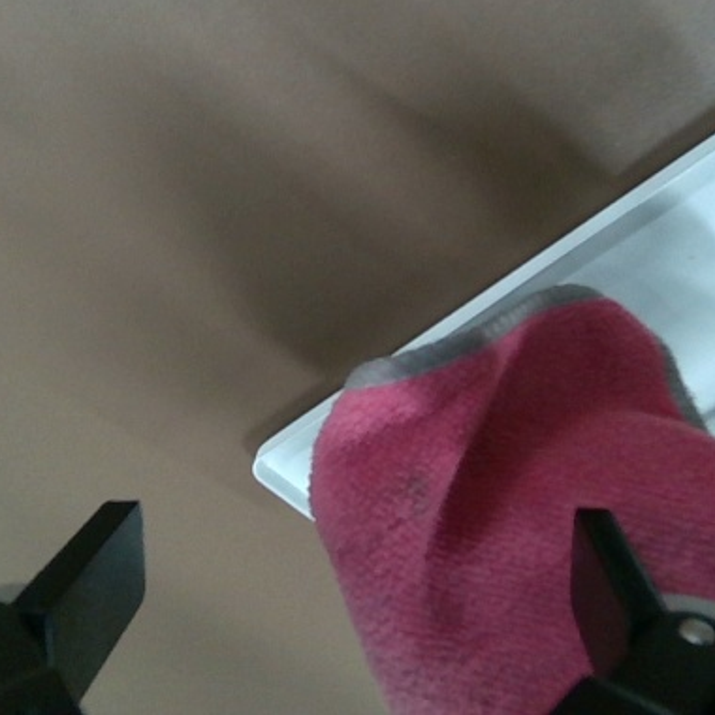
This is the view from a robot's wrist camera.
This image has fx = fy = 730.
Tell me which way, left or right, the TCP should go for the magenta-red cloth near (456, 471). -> The side of the gripper that the magenta-red cloth near (456, 471) is on is the right.
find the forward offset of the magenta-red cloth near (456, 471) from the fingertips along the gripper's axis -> Moving straight along its axis, the tool tip reaches the level of the magenta-red cloth near (456, 471) after 3.0 cm.
